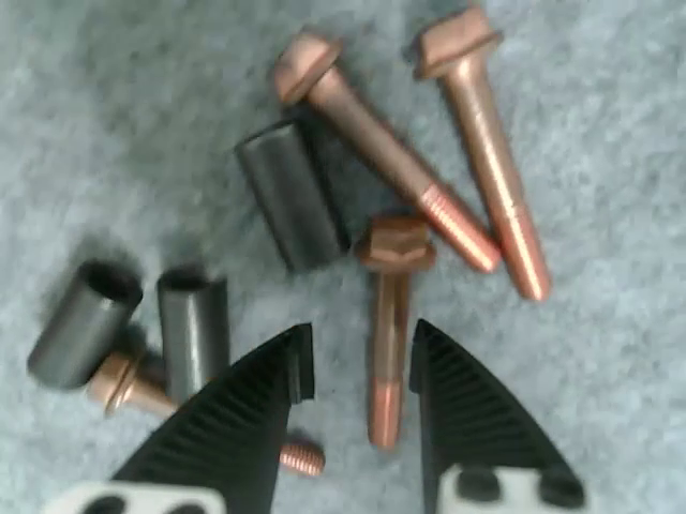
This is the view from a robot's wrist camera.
distance camera the desk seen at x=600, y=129
Reply in plain English.
0.122 m, roughly.
Wider than 0.03 m? I mean the dark sleeve. Return a boolean.
false
How far back from the lens is the dark sleeve? Reply in plain English.
Maybe 0.115 m.
